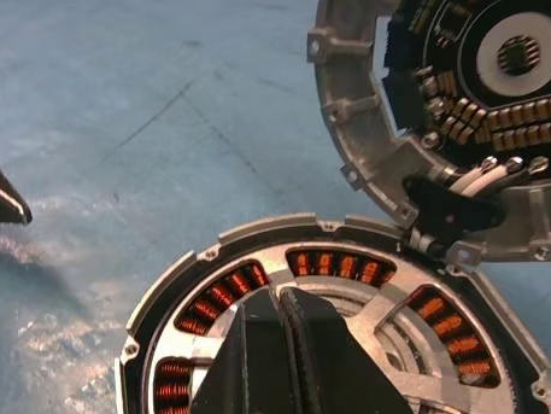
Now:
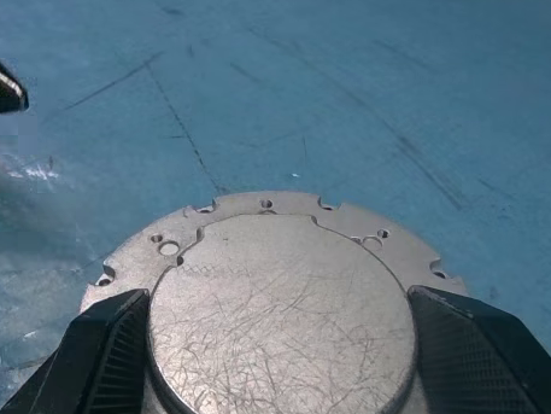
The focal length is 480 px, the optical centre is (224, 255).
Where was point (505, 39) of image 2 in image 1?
hidden
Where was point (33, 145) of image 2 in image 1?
[96, 184]
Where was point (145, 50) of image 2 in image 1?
[176, 82]
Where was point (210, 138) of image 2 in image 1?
[257, 148]
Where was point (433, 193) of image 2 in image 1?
hidden
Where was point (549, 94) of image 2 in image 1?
out of view
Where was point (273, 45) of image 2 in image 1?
[293, 55]
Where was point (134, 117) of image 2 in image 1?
[182, 143]
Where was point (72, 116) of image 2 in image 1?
[125, 153]
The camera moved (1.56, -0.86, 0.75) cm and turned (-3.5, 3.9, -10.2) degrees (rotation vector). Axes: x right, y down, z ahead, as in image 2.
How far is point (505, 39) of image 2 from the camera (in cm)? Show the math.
Same point in image 1: hidden, so can't triangulate
Depth by eye ≈ 28.2 cm
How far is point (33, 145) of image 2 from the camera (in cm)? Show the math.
Same point in image 1: (96, 184)
Lens distortion: small
Corrected for the turn = (96, 184) rotated by (3.5, -3.9, 10.2) degrees = (76, 127)
Parallax in x = 76 - 33 = 43 px
Pixels from centre = 76 - 224 = -148 px
Depth = (focal length × move right - pixels from centre × move ahead) / parallax = (480 × 1.56 - (-148) × 0.75) / 43 = (748.8 - (-111)) / 43 = 859.8 / 43 = 20.0 cm
